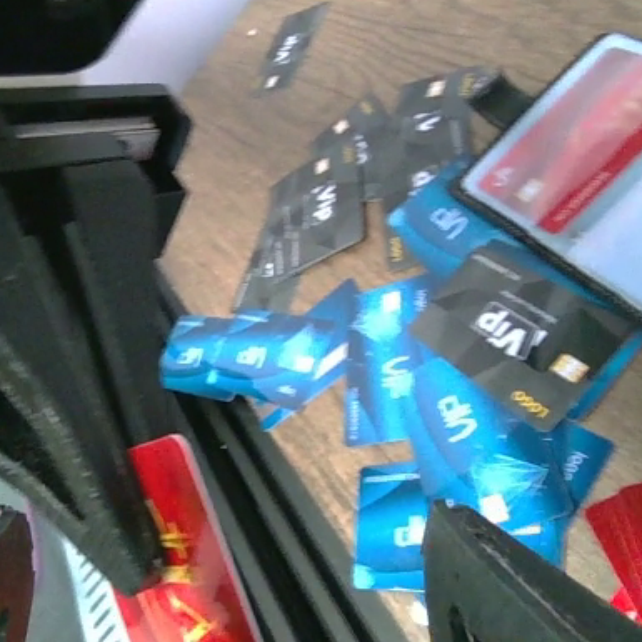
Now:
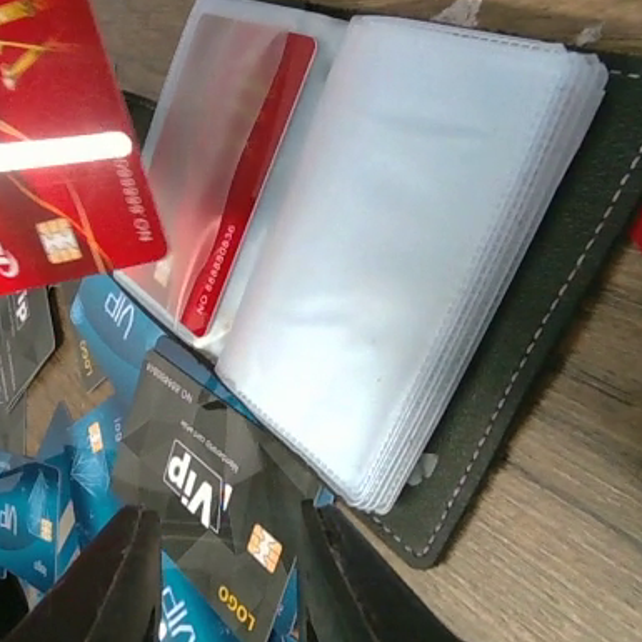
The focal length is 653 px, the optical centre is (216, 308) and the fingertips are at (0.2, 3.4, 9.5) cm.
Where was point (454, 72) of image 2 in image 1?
out of view
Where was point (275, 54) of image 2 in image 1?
out of view
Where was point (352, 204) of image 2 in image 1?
out of view
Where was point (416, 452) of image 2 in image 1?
out of view
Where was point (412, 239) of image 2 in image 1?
out of view
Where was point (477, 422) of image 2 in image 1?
out of view
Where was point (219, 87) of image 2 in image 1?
[617, 92]
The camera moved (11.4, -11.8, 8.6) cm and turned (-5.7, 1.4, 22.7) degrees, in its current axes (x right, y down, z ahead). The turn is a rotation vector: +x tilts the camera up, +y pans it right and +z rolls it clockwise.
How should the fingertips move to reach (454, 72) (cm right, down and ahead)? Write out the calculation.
Match in image 1: out of view, so can't triangulate
Estimated depth: about 12.5 cm
Right of the camera = (x - centre x) * depth / focal length = (454 - 216) * 12.5 / 653 = 4.6 cm
Down from the camera = (y - centre y) * depth / focal length = (72 - 308) * 12.5 / 653 = -4.5 cm
Offset = (right, down, depth) - fingertips = (4.6, -4.5, 12.5) - (0.2, 3.4, 9.5) = (4.4, -7.9, 3.0) cm
Between the fingers? no
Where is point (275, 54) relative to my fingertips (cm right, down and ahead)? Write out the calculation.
Match in image 1: out of view, so can't triangulate
Estimated depth: about 17.2 cm
Right of the camera = (x - centre x) * depth / focal length = (275 - 216) * 17.2 / 653 = 1.6 cm
Down from the camera = (y - centre y) * depth / focal length = (54 - 308) * 17.2 / 653 = -6.7 cm
Offset = (right, down, depth) - fingertips = (1.6, -6.7, 17.2) - (0.2, 3.4, 9.5) = (1.4, -10.1, 7.7) cm
Between the fingers? no
